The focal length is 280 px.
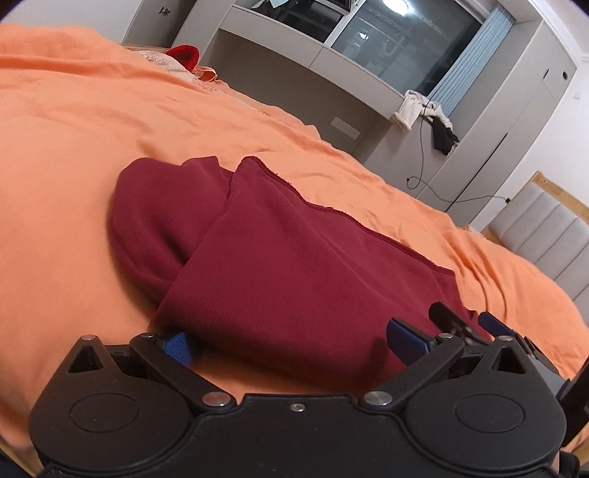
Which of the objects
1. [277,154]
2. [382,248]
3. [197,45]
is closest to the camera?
[382,248]

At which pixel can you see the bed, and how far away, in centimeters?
[74, 147], 15.5 centimeters

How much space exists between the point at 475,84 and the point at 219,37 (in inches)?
80.47

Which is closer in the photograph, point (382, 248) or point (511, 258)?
point (382, 248)

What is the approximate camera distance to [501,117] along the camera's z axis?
146.2 centimetres

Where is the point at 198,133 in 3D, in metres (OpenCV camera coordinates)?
(-0.154, -0.183, 0.371)

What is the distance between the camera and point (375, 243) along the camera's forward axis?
365 millimetres

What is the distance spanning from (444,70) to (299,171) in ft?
8.851

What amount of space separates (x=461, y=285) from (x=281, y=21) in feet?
8.522

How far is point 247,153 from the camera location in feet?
1.331

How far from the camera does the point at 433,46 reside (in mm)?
1869

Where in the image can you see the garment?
[280,257]

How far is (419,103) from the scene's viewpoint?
153.8cm

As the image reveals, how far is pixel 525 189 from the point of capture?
122.7 cm

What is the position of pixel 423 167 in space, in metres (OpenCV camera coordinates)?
(0.866, -0.614, 1.760)

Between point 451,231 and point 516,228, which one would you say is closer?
point 451,231

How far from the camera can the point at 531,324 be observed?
19.36 inches

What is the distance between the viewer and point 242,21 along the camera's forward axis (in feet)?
4.246

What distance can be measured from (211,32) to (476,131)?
6.438ft
